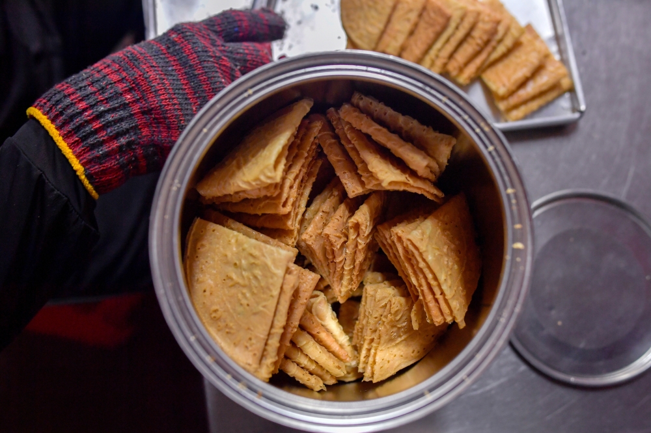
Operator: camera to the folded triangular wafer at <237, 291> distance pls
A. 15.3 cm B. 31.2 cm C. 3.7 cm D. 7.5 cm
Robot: B.
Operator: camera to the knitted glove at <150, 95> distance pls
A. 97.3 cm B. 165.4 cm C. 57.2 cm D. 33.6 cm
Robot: D.
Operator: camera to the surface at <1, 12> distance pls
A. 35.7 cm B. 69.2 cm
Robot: A.
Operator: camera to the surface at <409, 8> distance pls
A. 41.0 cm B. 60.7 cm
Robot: A.
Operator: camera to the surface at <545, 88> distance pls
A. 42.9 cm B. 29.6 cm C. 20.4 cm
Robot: A.
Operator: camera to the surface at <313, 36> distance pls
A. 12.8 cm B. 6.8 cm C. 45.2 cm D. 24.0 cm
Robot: C.
